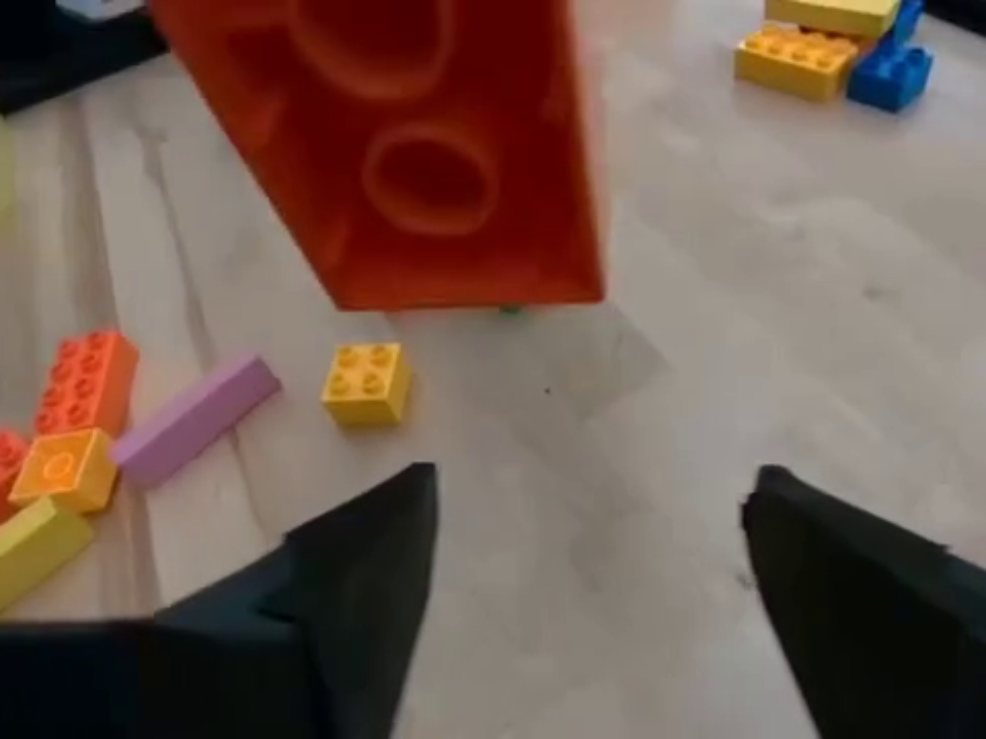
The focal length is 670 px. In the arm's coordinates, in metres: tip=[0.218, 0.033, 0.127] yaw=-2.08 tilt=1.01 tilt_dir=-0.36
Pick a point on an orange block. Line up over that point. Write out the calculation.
Orange block: at (87, 397)
Spot straight below the gripper: (596, 488)
Error right in the picture: about -0.262 m
Error up in the picture: about 0.132 m
Picture right, in the arm's axes = (cos(yaw), sin(yaw)) = (cos(-2.08), sin(-2.08)) = (-0.487, -0.873)
Picture up, in the arm's axes = (-sin(yaw), cos(yaw)) = (0.873, -0.487)
Move = error right * picture right + error up * picture up = -0.262 * (-0.487, -0.873) + 0.132 * (0.873, -0.487) = (0.243, 0.164) m
Target = tip + move = (0.218, 0.033) + (0.243, 0.164) = (0.461, 0.197) m
Distance to move = sqrt(0.243^2 + 0.164^2) = 0.293 m
Already lined up (within 0.02 m)? 0.293 >= 0.02, so no
